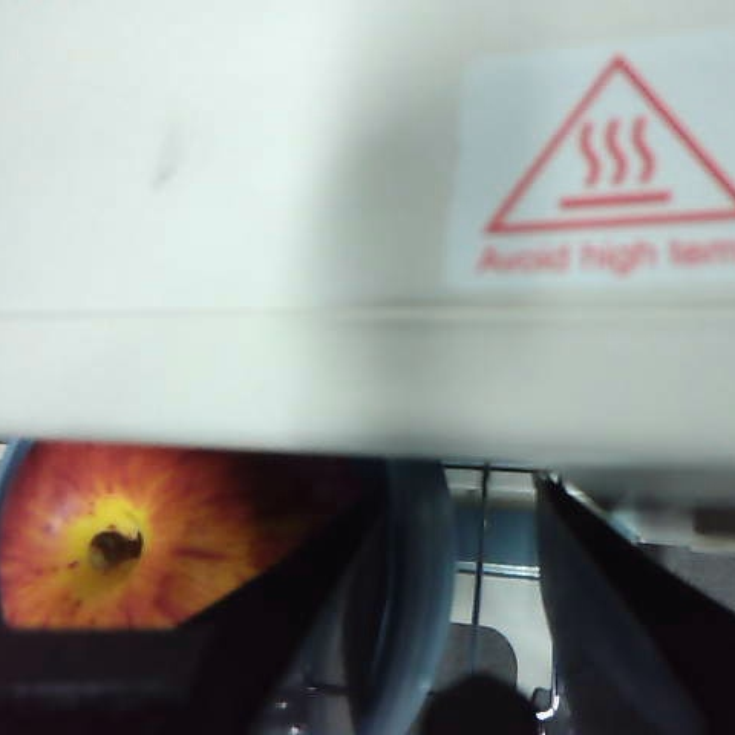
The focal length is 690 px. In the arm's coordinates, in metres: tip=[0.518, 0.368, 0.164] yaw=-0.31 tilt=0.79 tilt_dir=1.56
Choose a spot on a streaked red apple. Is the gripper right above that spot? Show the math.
Streaked red apple: pixel (115, 538)
Spot straight below the gripper: (477, 531)
Gap right in the image ≈ -0.068 m
Gap up in the image ≈ -0.001 m
Image right, in the arm's axes = (cos(yaw), sin(yaw)) = (cos(-0.31), sin(-0.31)) = (0.952, -0.305)
Image up, in the arm's axes = (-sin(yaw), cos(yaw)) = (0.305, 0.952)
Move = gap right × image right + gap up × image up = -0.068 × (0.952, -0.305) + (-0.001) × (0.305, 0.952) = (-0.065, 0.020) m
Target = tip + move = (0.518, 0.368) + (-0.065, 0.020) = (0.453, 0.388) m
Distance to move = √((-0.065)² + 0.020²) = 0.068 m
Lined up (within 0.02 m)? 0.068 ≥ 0.02, so no
